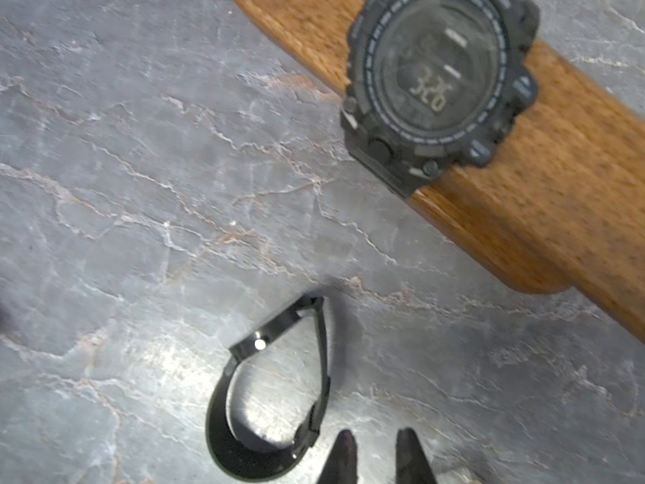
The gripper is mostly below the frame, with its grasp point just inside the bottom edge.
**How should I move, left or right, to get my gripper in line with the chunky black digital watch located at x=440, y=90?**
right

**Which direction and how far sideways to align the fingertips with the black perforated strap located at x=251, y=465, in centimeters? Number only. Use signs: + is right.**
-5.7

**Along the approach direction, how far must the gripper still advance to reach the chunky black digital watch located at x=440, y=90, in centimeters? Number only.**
4.3

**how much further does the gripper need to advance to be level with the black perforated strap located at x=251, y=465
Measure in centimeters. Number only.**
4.3

